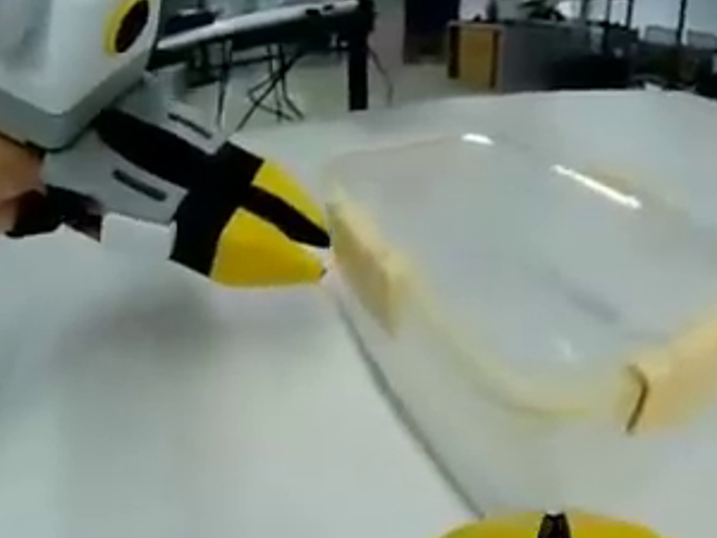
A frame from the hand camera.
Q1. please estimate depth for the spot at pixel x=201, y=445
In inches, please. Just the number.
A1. 7

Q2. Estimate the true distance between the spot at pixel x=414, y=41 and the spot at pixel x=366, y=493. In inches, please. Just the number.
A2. 243

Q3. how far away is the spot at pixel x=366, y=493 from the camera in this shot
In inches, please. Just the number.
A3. 6

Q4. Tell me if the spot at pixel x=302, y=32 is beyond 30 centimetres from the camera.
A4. Yes

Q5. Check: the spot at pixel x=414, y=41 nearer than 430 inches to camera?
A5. Yes

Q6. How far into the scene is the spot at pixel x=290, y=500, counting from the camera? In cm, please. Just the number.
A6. 16

